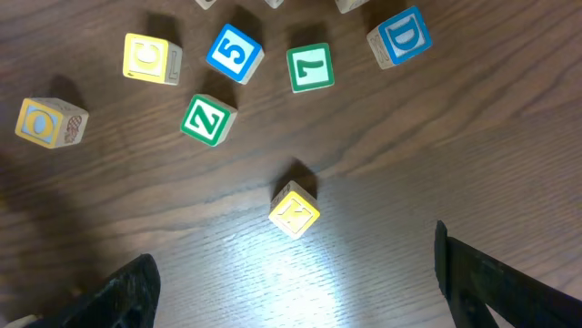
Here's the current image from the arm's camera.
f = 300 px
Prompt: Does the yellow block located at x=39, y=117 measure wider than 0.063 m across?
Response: No.

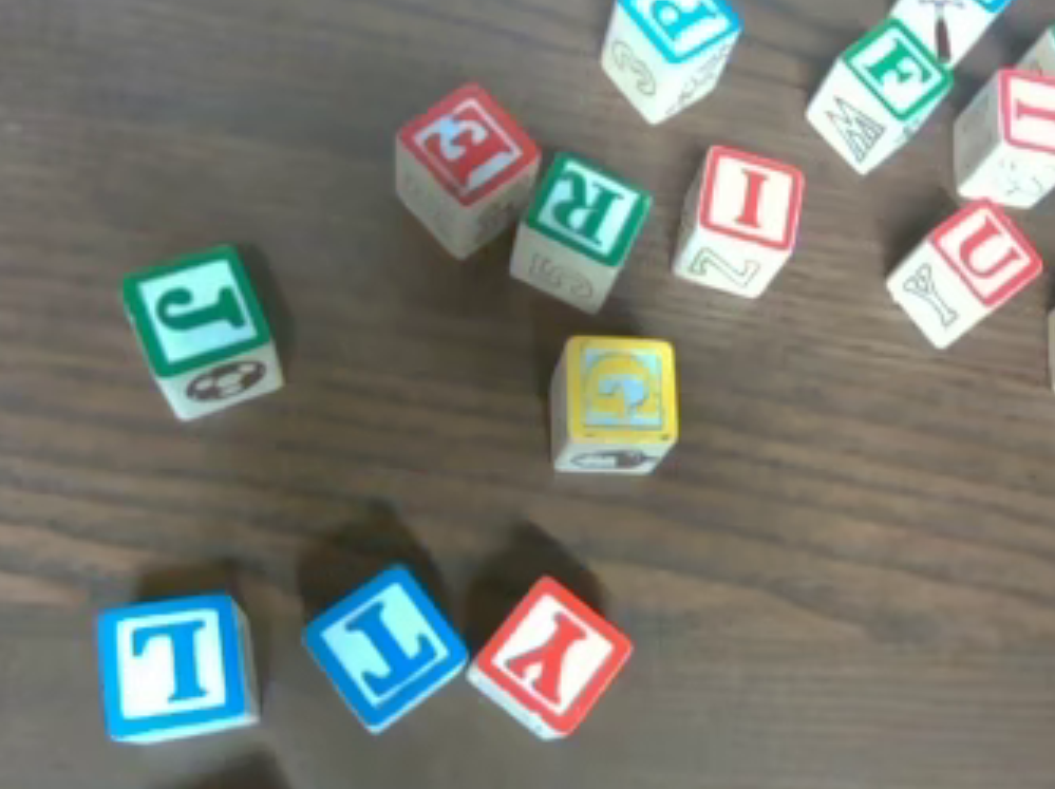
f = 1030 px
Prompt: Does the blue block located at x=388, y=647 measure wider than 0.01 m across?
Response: Yes.

